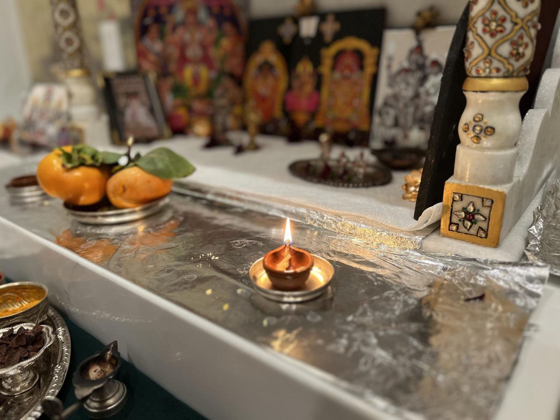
Operator: Let's figure out how wide the small framed photo at (134, 107) is. In cm, please. Just the number.
Robot: 8.8
Operator: Let's figure out how wide the orange persimmon at (72, 179) is. In cm, please. Just the number.
Robot: 7.8
Operator: What is the real-world size of the silver puja tray at (115, 213) at its longest? In cm, please. Just the number.
Robot: 10.8
Operator: What's farther from the viewpoint: the small framed photo at (134, 107) or the silver puja tray at (115, 213)?
Robot: small framed photo
Operator: Please report the distance between the lens and the second orange fruit at (135, 187). In cm, please. Just the number.
Robot: 65.4
Operator: I'd like the real length of the second orange fruit at (135, 187), please. In cm, please. Just the number.
Robot: 7.4
Operator: What's the 3D distance the small framed photo at (134, 107) to the silver puja tray at (115, 213)? In cm, please. Just the number.
Robot: 37.3
